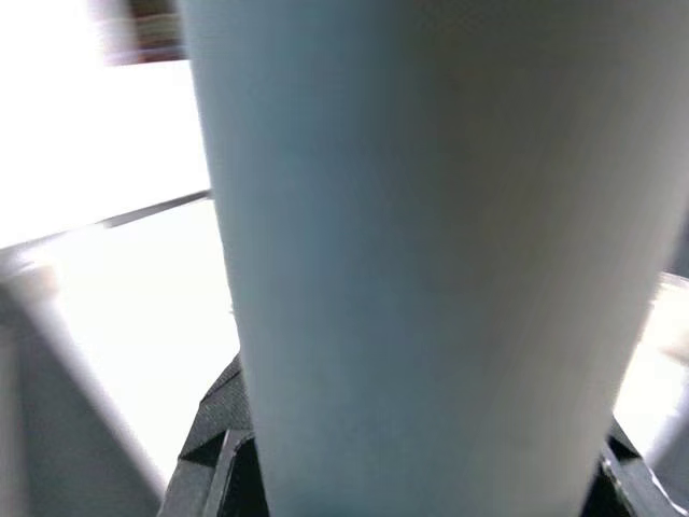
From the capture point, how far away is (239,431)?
6.8 centimetres

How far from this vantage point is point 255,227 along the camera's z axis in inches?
2.01

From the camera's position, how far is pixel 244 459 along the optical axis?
0.07 m

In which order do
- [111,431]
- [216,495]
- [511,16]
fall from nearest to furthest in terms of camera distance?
[511,16] < [216,495] < [111,431]

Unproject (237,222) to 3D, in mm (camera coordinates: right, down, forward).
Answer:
(-13, -3, 53)

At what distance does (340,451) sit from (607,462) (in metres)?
0.04

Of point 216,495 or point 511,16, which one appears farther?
point 216,495

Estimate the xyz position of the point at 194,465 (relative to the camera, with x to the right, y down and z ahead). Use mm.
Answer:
(-23, 33, 66)

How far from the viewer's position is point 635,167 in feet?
0.14

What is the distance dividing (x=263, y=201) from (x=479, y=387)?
0.03 meters

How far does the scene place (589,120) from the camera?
0.04 metres

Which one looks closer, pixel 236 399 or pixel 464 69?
pixel 464 69

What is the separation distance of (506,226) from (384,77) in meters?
0.02

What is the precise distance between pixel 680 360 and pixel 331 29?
1.103ft

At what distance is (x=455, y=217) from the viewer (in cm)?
4.5

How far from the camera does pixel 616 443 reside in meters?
0.07

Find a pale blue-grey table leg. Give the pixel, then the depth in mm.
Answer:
(431, 248), 46 mm

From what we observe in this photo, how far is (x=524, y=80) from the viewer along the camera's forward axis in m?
0.04
